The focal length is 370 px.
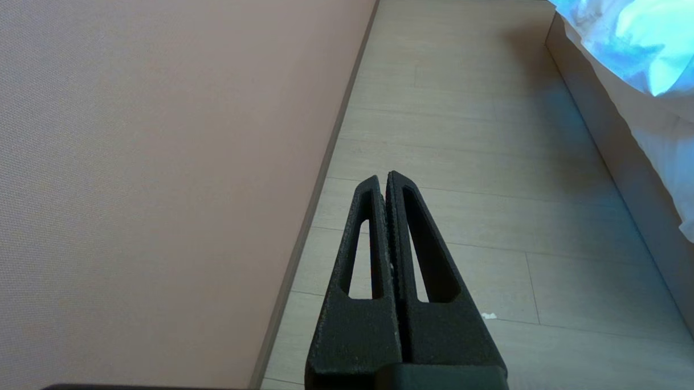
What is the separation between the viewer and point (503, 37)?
1.772 metres

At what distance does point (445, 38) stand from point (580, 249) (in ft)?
4.046

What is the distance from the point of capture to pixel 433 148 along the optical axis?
1.196m

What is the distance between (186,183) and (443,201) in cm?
77.3

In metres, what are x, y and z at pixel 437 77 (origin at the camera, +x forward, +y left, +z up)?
(1.510, -0.370, 0.477)

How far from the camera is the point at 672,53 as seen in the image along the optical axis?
537mm

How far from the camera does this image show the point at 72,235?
0.260 metres

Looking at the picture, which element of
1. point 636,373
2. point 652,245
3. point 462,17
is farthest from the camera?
point 462,17

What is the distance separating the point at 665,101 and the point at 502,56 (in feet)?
3.692

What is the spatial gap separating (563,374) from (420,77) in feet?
3.844

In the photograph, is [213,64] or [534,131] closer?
[213,64]

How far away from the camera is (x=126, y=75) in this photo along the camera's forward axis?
0.301 metres

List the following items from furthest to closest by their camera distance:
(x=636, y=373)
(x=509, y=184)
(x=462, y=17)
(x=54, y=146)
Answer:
(x=462, y=17) → (x=509, y=184) → (x=636, y=373) → (x=54, y=146)

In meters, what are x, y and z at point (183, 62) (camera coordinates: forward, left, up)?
(0.377, 0.164, 0.133)

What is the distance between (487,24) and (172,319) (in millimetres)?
1991

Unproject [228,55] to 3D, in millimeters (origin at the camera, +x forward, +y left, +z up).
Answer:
(468, 148, 174)

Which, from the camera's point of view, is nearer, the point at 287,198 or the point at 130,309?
the point at 130,309

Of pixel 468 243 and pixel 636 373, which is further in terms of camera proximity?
pixel 468 243

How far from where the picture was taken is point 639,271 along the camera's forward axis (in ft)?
2.828

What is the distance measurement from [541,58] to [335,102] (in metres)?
1.026

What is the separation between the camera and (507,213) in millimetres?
1000

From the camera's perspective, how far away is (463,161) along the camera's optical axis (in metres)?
1.149

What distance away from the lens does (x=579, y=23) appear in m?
0.839
